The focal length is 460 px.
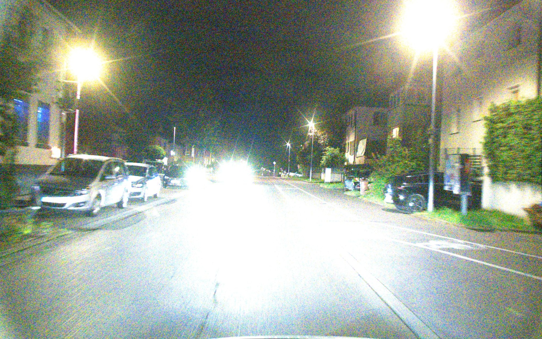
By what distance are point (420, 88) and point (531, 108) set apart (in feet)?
62.3

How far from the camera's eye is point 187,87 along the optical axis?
38.7 metres

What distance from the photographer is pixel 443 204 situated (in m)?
16.5

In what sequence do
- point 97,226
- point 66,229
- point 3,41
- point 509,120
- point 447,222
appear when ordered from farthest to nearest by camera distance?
point 509,120 → point 447,222 → point 97,226 → point 66,229 → point 3,41

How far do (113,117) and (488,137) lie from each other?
104ft

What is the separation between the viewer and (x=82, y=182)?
12.4 m

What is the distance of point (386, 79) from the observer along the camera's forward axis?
51.0m

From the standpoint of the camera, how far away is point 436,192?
16.5 metres

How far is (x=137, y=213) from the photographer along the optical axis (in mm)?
14156

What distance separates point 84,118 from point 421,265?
34.9m

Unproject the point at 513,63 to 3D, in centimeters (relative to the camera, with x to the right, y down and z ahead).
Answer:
(942, -390, 1803)

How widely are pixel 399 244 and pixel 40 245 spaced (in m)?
6.83

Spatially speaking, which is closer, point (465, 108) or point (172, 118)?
point (465, 108)

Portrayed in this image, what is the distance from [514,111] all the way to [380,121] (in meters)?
33.2

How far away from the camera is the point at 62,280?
19.5 ft

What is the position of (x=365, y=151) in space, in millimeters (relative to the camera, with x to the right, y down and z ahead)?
(8741, -1410, 44048)

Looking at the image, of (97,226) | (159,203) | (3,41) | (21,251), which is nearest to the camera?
(21,251)

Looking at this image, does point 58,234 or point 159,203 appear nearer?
point 58,234

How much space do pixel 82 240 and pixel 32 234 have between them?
982 mm

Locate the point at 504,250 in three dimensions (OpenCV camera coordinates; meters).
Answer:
(4.32, 1.51, 8.62)

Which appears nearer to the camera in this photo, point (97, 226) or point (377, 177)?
point (97, 226)

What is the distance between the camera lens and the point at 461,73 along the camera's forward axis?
74.7 feet

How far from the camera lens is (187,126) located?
37.4m
